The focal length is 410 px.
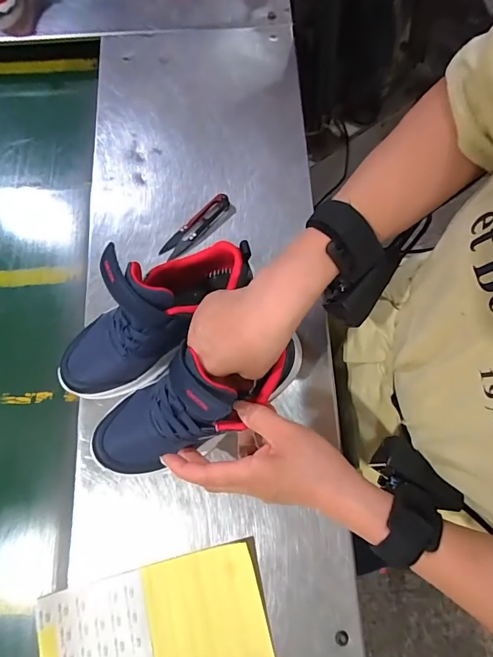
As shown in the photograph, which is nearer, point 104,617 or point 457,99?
point 457,99

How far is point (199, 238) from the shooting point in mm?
484

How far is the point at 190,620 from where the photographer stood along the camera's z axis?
1.228 ft

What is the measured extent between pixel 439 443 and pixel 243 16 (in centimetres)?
60.4

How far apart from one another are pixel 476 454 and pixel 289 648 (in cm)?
26.1

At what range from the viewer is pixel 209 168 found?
1.729ft

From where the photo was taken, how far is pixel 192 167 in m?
0.525

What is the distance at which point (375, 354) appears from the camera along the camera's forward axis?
436 millimetres

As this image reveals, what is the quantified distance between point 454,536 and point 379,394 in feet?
0.491

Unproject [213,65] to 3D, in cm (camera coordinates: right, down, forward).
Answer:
(-4.5, -35.9, 56.3)

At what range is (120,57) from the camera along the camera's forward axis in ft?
1.841

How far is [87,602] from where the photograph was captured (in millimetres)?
376

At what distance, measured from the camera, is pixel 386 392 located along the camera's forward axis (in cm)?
41.3

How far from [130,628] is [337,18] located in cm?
93.8

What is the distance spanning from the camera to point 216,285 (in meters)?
0.449

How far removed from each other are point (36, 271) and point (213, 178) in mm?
250

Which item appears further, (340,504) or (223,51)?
(223,51)

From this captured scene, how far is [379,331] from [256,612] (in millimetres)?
293

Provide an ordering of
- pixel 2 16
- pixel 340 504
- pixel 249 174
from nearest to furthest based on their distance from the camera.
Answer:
pixel 340 504 → pixel 249 174 → pixel 2 16

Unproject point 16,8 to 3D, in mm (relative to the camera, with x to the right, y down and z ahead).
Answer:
(-327, -455, 587)

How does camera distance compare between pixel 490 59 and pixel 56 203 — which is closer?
pixel 490 59

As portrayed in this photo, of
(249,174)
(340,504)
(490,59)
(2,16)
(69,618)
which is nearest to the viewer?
(490,59)

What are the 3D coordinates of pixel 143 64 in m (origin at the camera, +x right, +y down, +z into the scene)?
(-0.140, -0.358, 0.560)
